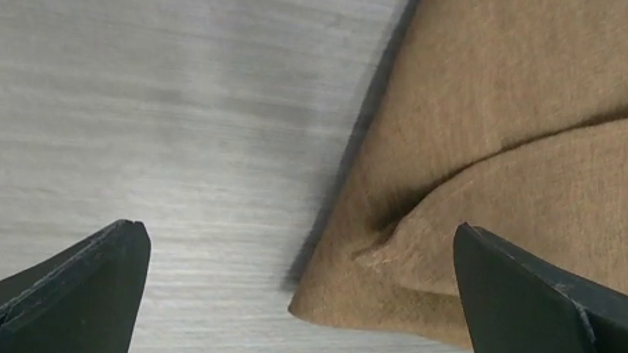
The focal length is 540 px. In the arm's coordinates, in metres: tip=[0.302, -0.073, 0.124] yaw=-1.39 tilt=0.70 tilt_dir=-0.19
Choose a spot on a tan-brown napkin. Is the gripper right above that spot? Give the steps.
Tan-brown napkin: at (563, 111)
Going straight down, the gripper lands at: (232, 156)
Gap right in the picture: about 0.186 m
Gap up in the picture: about 0.016 m
Picture right, in the arm's axes = (cos(yaw), sin(yaw)) = (cos(-1.39), sin(-1.39)) = (0.180, -0.984)
Picture up, in the arm's axes = (-sin(yaw), cos(yaw)) = (0.984, 0.180)
Move = gap right * picture right + gap up * picture up = 0.186 * (0.180, -0.984) + 0.016 * (0.984, 0.180) = (0.049, -0.180) m
New position = tip + move = (0.302, -0.073) + (0.049, -0.180) = (0.351, -0.253) m
Distance to move = sqrt(0.049^2 + (-0.180)^2) = 0.187 m
Lined up (within 0.02 m)? 0.187 >= 0.02, so no
